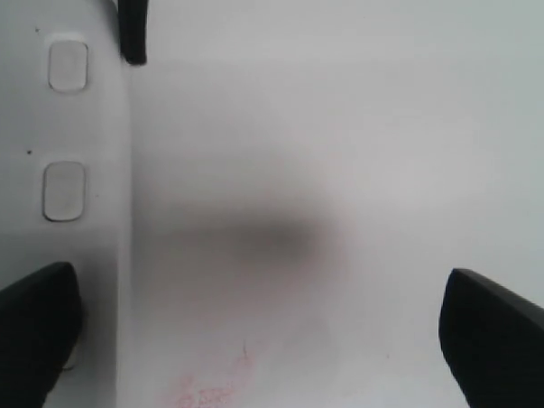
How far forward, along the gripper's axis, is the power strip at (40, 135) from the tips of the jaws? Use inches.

Roughly 1.0 inches.

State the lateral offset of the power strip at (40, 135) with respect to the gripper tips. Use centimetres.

Something like 6.1 centimetres to the left.

